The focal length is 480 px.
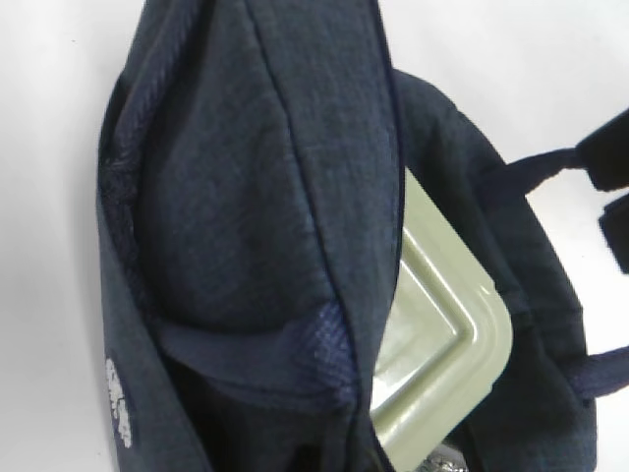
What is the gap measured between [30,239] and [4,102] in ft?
0.308

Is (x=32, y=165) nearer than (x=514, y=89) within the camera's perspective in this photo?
Yes

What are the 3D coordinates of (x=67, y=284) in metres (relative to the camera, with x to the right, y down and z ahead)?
(-0.150, 0.039, 0.296)

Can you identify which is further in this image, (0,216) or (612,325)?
(612,325)

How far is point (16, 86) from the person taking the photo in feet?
1.053

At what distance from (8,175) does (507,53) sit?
42.4 centimetres

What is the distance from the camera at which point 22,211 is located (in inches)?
11.82

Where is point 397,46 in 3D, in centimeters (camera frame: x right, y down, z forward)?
(7.1, -14.9, 41.9)

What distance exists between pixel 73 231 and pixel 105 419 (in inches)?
4.51

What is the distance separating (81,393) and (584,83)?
1.661 ft

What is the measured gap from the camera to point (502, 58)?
0.456m

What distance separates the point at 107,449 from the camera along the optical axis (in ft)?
0.900

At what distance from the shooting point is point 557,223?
16.39 inches

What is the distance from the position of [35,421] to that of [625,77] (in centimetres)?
59.0

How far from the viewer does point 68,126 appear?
1.061 feet

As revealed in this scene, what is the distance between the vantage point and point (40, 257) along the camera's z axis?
0.971ft

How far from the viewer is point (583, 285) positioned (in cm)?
40.6

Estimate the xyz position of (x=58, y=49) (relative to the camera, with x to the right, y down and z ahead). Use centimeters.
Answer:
(-17.7, -11.8, 33.7)

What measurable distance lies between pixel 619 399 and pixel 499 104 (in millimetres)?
263

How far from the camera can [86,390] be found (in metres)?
0.282
